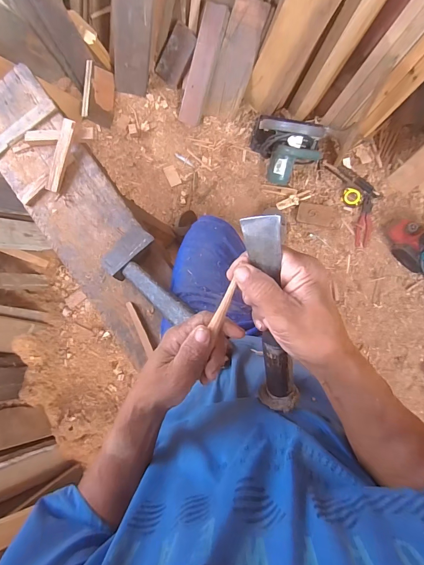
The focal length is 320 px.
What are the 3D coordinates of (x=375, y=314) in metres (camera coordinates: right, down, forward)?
(0.618, 0.125, 1.245)

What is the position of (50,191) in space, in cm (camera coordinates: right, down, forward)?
(-35.2, -19.5, 67.9)

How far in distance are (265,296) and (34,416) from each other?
1001 mm

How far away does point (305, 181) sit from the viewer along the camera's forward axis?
125.9 centimetres

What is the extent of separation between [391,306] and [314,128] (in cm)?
70.4

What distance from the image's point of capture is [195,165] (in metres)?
1.271

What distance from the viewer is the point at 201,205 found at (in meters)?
1.260

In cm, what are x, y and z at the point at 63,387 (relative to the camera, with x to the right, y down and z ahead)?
(-52.3, 37.3, 108.3)

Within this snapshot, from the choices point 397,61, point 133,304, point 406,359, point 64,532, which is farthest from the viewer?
point 406,359

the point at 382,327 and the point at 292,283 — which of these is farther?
the point at 382,327

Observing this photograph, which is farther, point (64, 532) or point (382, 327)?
point (382, 327)

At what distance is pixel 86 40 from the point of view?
1.110 meters

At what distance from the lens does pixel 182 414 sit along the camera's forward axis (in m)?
0.475

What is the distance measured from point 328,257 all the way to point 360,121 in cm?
46.9

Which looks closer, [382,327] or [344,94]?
[344,94]

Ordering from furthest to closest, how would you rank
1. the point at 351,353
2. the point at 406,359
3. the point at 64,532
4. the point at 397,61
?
1. the point at 406,359
2. the point at 397,61
3. the point at 64,532
4. the point at 351,353

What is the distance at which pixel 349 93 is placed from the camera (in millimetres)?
1098

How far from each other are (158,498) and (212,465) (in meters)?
0.064

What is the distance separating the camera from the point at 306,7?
3.028ft

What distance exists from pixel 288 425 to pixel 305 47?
112.1 cm

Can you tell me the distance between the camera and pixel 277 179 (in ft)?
4.063

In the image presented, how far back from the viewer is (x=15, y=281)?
41.04 inches

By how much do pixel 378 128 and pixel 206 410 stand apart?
1274 mm
